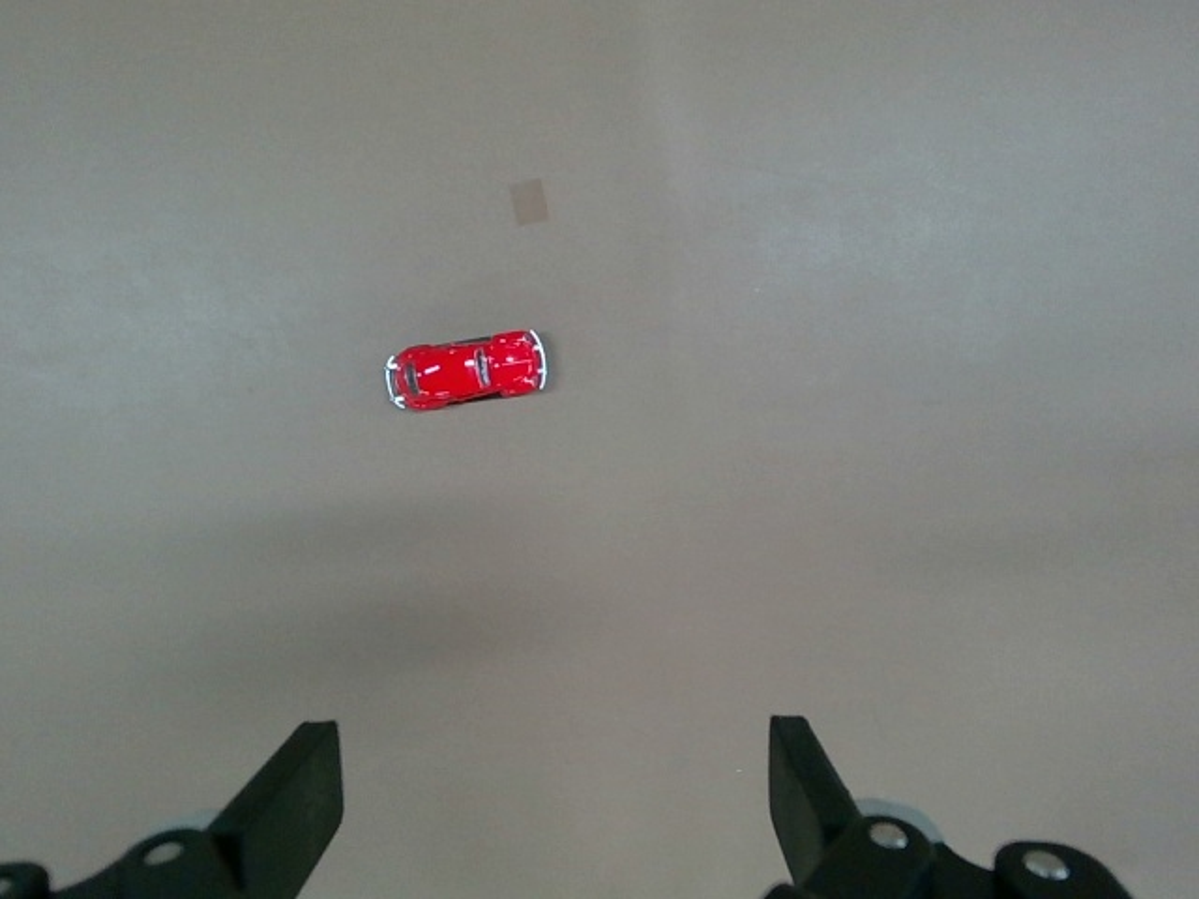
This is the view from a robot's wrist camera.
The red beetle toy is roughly 4.4 cm across.
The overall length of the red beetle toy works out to 11.8 cm.
